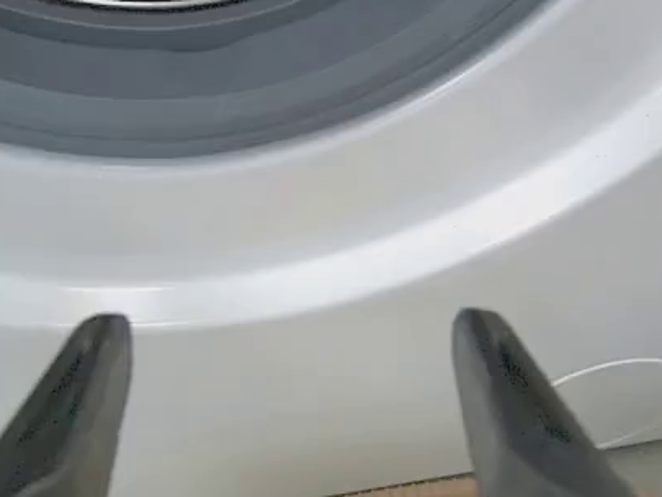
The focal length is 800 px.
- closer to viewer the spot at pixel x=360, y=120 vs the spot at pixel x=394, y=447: The spot at pixel x=360, y=120
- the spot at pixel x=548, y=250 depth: 0.351 m
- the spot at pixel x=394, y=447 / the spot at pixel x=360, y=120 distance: 0.230 m
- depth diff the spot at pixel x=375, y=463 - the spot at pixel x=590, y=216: 0.140 m
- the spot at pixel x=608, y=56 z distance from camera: 0.305 m
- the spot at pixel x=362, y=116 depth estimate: 0.308 m
